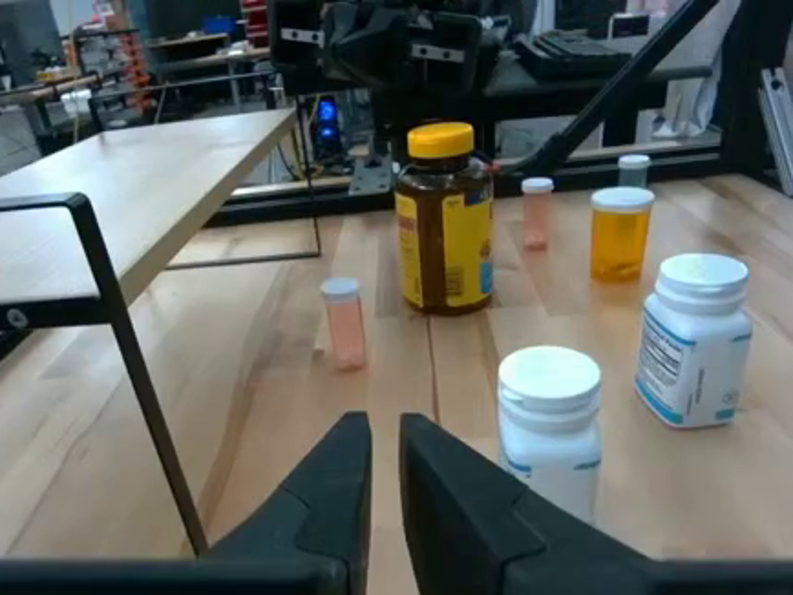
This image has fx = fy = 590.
(1) Side of the white bottle at <697, 325> with respect to the end effector: left or right?
A: right
B: left
Solution: A
(2) How much farther forward along the gripper's pointing direction is the white bottle at <697, 325> than the fingertips?
A: 37.8 centimetres
B: 9.3 centimetres
C: 18.8 centimetres
D: 76.2 centimetres
Solution: C
